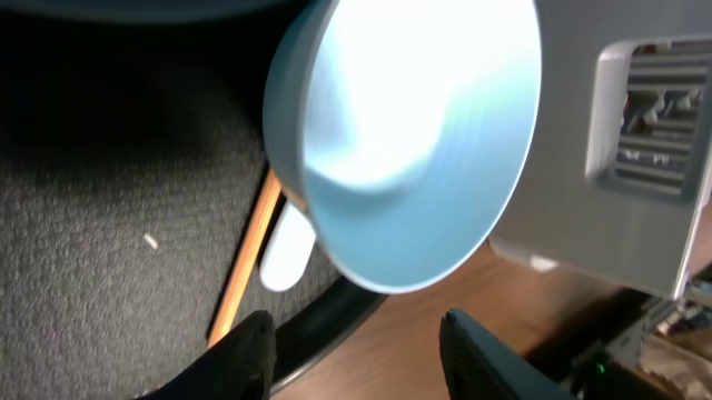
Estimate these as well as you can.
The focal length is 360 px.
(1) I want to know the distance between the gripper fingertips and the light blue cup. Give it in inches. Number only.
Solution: 4.3
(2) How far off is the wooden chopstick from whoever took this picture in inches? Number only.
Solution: 5.8
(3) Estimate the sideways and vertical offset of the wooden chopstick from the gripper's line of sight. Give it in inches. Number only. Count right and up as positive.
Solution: [-1.4, +0.3]
